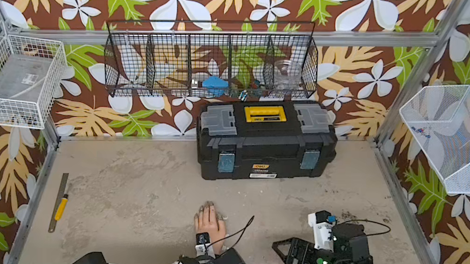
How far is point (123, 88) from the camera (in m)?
1.111
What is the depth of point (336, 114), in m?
1.195
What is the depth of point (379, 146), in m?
1.266
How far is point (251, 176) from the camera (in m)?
1.093
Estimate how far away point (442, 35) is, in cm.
93.4
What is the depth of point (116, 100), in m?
1.149
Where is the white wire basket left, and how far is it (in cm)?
(13, 81), 86.8 cm
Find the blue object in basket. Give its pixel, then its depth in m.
(213, 83), 0.962 m
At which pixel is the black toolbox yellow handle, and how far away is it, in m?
(271, 139), 0.990 m
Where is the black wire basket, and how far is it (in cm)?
(242, 59), 99.5 cm
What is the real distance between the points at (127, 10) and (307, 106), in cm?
60.0
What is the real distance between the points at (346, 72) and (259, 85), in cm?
29.5
